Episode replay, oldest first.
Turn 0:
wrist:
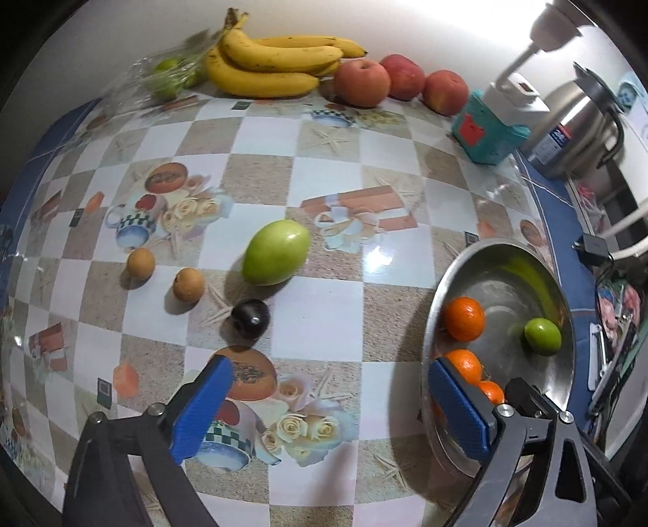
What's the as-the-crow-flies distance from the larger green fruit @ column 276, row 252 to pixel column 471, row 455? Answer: Approximately 5.9 in
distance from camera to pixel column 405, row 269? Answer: Approximately 8.1 in
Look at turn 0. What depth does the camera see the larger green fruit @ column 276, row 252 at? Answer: Approximately 6.2 in
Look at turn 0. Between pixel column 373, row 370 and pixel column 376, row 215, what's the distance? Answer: Approximately 5.2 in
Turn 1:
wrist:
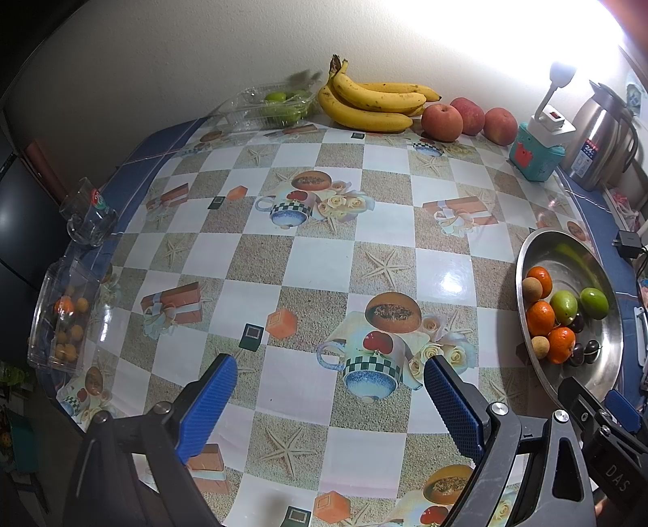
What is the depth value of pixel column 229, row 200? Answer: Approximately 12.3 in
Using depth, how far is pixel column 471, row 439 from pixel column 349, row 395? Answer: Approximately 5.7 in
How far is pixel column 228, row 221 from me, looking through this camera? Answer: Approximately 11.6 in
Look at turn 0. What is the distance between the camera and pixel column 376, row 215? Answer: Approximately 8.5 in
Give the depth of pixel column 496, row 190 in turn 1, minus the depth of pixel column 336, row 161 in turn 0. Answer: 2.4 in
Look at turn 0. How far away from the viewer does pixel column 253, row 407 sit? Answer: Approximately 6.2 in
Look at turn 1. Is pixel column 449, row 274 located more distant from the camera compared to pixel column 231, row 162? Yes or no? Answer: No
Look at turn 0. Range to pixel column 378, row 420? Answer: Approximately 6.6 in
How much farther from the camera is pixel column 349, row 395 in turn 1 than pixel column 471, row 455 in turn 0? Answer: 5.4 in
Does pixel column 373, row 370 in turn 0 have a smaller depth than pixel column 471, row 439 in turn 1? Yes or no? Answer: No
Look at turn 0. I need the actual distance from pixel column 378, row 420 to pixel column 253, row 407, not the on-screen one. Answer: Approximately 3.7 in
